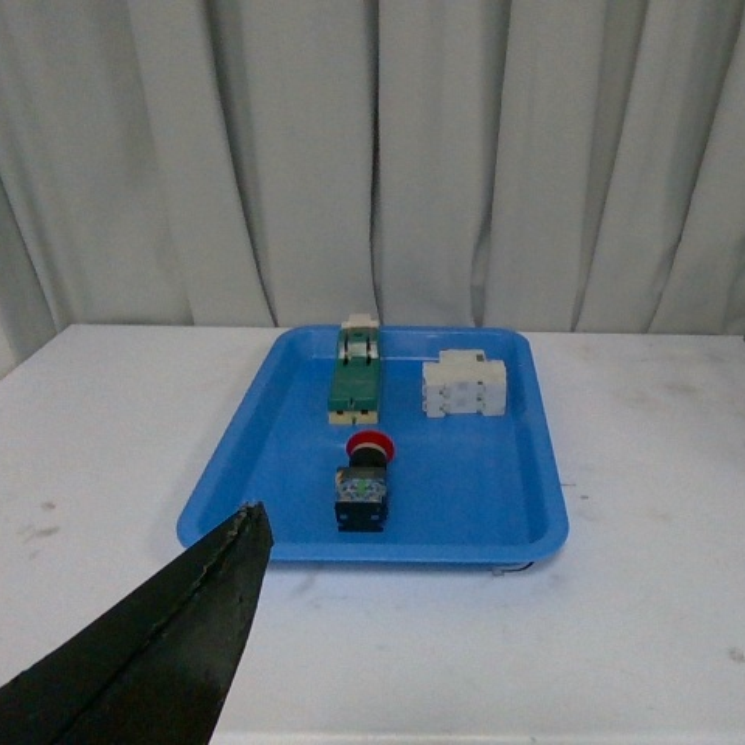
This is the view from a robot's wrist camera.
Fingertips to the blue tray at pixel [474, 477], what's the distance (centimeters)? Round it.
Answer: Approx. 41 cm.
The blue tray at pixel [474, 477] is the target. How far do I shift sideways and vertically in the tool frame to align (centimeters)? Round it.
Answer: Right 1 cm and down 25 cm.
